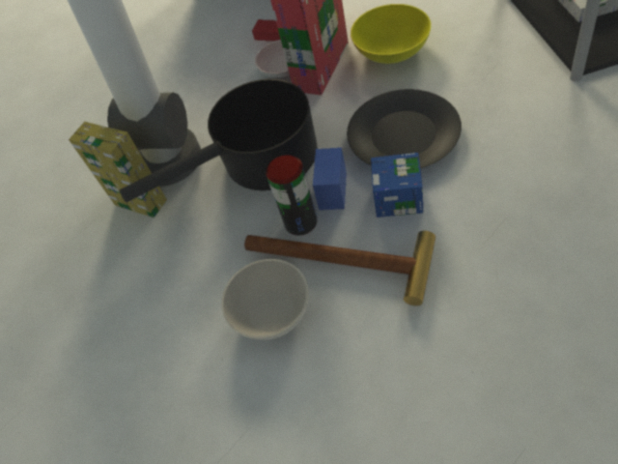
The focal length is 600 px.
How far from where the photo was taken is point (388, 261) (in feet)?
2.814

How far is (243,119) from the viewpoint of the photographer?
1.077 meters

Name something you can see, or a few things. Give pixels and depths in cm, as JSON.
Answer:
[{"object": "block", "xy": [266, 30], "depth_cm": 122.6}, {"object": "bowl", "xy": [391, 32], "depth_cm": 117.6}, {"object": "pot", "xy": [247, 130], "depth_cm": 109.5}]

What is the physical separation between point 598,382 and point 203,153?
636mm

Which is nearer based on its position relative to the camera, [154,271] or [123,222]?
[154,271]

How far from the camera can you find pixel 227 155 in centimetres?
95.9

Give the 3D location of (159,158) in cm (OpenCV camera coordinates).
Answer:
(-25.5, -12.6, 103.0)

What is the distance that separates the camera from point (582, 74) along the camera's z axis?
102.1 centimetres

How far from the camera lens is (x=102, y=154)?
0.905 metres

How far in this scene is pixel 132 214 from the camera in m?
1.031

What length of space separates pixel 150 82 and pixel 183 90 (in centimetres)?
26.3

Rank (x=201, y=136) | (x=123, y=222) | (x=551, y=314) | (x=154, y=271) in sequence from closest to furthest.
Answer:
(x=551, y=314) < (x=154, y=271) < (x=123, y=222) < (x=201, y=136)

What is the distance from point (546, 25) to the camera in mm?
1103

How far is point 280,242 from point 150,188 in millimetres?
212

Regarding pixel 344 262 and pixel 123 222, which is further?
pixel 123 222

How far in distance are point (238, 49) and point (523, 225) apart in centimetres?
68.9

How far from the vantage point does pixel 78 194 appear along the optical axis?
1.081m

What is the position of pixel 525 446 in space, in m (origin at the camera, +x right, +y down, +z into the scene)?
(0.254, 0.251, 0.708)
